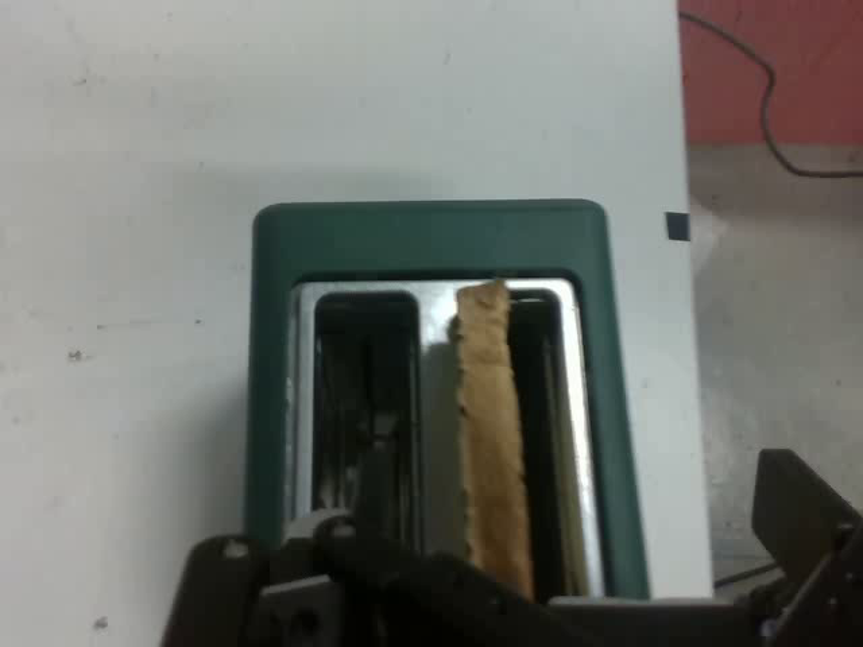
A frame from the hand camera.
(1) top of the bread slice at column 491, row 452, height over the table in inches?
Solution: 8.6 inches
